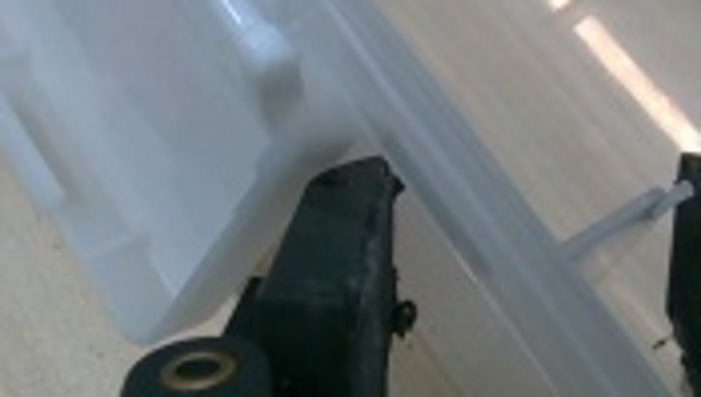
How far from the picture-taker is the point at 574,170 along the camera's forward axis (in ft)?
0.587

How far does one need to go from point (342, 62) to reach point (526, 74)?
0.114m

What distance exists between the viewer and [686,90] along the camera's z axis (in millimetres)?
184

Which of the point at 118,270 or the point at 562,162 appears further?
the point at 562,162

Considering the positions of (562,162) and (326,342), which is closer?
(326,342)

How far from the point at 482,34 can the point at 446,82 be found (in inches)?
0.57

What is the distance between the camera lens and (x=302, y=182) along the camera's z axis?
8.1 centimetres

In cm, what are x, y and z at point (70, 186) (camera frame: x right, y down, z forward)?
(-3.8, -0.2, 12.6)

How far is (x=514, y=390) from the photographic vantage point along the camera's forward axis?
16.5 cm

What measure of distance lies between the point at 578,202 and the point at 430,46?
0.047m

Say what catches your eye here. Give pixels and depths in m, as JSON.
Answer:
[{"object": "white latch", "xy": [110, 74], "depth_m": 0.123}]

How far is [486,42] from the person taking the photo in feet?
0.623

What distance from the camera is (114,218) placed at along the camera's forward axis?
12.4 cm

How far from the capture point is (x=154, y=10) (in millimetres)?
113

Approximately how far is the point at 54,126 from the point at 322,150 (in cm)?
5.6

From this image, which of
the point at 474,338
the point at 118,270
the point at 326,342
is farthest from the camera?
the point at 474,338

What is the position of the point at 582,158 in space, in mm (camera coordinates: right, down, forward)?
(49, -8, 180)

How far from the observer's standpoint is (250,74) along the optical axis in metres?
0.080
